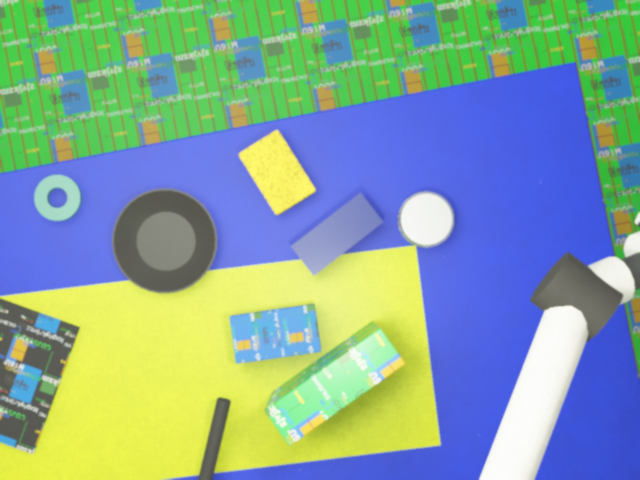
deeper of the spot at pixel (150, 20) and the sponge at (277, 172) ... The spot at pixel (150, 20).
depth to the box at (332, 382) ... 5.9 feet.
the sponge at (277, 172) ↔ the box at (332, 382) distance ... 1.3 feet.
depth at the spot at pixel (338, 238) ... 6.7 feet.
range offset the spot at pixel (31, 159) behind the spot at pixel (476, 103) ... 2.8 feet.
